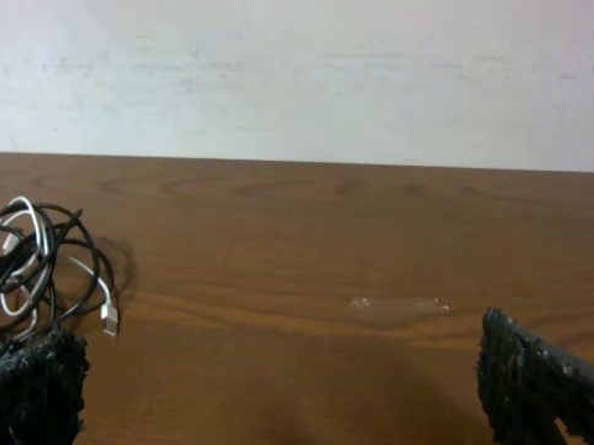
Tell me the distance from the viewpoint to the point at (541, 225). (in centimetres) 45.8 centimetres
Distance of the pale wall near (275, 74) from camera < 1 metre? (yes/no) Yes
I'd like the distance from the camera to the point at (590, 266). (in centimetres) 39.6 centimetres
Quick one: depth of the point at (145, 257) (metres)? 0.404 metres
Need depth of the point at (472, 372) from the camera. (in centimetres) 29.0 centimetres
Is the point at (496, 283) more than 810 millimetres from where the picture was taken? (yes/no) No
